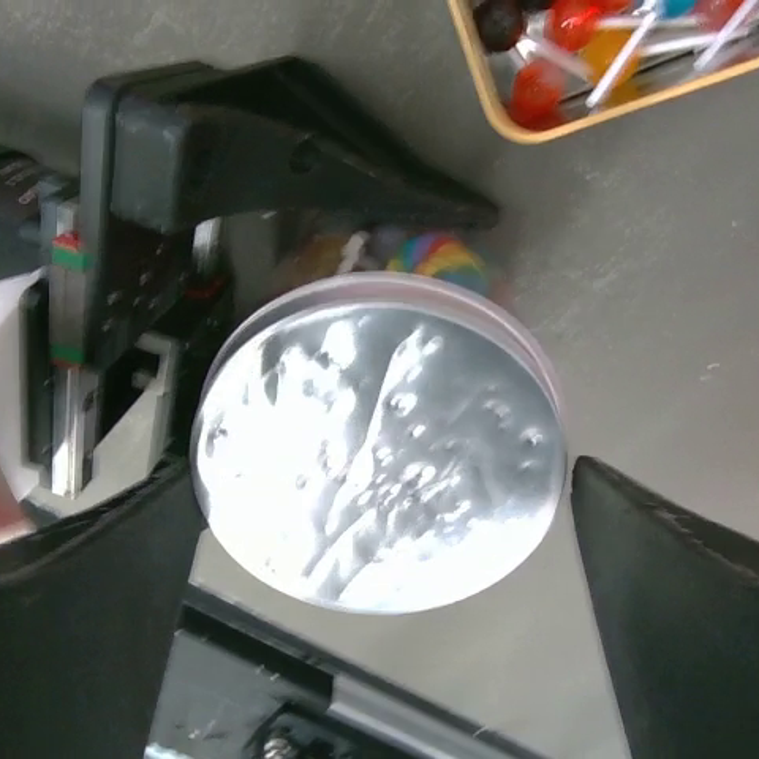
Would the metal lid at (380, 459) go between two walls 4 cm apart?
a. No b. Yes
-> a
From where this photo was taken, how far away is the metal lid at (380, 459)?
a. 24.6 cm b. 13.3 cm c. 45.5 cm d. 84.0 cm
-> b
